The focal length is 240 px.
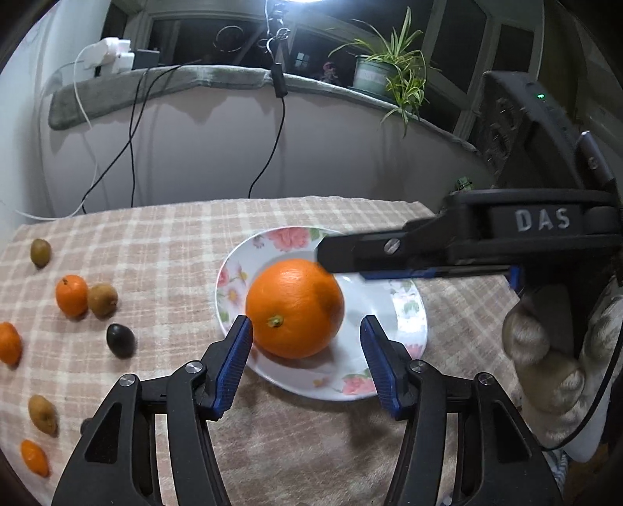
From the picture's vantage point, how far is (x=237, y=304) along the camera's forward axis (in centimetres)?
17.0

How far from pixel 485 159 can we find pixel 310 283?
0.518ft

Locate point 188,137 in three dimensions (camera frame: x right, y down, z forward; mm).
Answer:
(-213, -219, 356)

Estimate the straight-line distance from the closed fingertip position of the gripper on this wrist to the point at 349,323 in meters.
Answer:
0.084

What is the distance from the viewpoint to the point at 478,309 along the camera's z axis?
0.259m

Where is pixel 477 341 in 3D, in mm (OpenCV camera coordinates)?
(199, 97, 214)

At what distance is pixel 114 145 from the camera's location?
291 millimetres

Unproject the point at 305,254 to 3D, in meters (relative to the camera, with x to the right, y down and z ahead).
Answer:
(0.000, -0.004, 0.241)

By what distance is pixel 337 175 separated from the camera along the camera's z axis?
1.789 feet

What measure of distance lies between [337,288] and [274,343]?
50 mm

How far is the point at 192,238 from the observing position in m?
0.245

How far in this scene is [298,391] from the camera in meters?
0.120

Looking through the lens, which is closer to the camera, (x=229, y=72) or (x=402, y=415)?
(x=402, y=415)

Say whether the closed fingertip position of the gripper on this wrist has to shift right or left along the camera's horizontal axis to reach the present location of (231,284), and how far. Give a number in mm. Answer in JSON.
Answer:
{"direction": "left", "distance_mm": 57}

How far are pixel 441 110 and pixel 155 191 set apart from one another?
6.243 ft

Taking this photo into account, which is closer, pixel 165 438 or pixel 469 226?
pixel 469 226

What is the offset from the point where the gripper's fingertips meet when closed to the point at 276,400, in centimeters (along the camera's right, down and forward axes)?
(-2.0, 6.1, 1.0)

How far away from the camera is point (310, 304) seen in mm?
126

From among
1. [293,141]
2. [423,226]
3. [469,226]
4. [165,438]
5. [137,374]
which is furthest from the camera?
[293,141]

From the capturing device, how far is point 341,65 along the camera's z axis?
0.507 m

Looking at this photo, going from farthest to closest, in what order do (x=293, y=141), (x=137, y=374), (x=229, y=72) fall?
(x=293, y=141) → (x=229, y=72) → (x=137, y=374)

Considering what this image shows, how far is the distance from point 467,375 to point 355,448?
5.53 inches

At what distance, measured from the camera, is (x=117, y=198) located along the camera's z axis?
0.359 meters

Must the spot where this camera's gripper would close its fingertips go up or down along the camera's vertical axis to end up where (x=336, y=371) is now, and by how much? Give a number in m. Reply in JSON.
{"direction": "down", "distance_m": 0.045}

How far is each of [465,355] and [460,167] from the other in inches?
30.04

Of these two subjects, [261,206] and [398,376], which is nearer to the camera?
[398,376]

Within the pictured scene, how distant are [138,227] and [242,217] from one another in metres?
0.136
